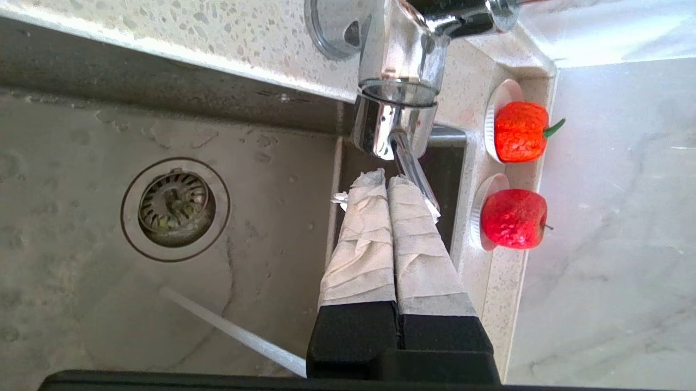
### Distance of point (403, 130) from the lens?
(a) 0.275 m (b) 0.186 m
(b)

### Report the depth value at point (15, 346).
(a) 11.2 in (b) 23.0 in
(a)

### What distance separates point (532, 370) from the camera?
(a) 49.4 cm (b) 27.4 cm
(a)

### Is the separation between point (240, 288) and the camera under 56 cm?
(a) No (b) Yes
(b)

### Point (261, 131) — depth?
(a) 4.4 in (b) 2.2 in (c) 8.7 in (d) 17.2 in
(d)

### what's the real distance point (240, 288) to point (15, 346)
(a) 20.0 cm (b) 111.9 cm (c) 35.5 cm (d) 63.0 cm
(a)

